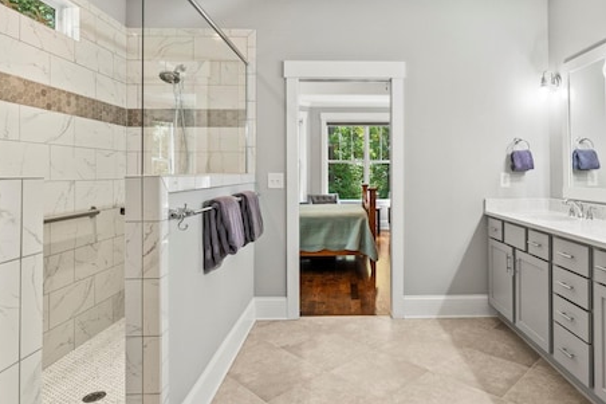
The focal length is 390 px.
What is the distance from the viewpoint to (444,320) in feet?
9.75

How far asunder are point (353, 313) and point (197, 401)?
1543 mm

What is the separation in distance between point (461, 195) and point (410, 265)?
0.69 meters

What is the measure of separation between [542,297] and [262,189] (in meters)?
2.06

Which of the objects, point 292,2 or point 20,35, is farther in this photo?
point 292,2

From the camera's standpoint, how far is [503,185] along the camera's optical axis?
2.94m

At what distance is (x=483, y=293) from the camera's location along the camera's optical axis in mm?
3002

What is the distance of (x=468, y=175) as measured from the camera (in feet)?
9.74

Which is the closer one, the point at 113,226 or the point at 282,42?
the point at 113,226

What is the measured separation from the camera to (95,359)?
211cm

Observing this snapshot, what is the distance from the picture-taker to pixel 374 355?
2.46 meters

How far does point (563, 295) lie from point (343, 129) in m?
5.87

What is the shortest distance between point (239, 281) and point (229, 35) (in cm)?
185

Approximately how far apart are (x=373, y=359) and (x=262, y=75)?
7.18 feet

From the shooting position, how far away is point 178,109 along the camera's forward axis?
2.14 m

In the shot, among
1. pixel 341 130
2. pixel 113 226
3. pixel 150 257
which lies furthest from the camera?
pixel 341 130

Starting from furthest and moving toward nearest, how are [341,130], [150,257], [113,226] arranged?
[341,130]
[113,226]
[150,257]

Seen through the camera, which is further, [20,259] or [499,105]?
[499,105]

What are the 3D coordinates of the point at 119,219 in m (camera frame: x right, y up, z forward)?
(-0.70, -0.06, 1.61)

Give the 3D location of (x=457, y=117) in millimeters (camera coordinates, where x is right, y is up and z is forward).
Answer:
(1250, 679, 2939)

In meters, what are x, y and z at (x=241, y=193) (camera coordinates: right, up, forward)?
(-0.38, 0.06, 2.54)

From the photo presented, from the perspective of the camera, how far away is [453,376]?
2.15m

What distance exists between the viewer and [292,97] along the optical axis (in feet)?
9.92
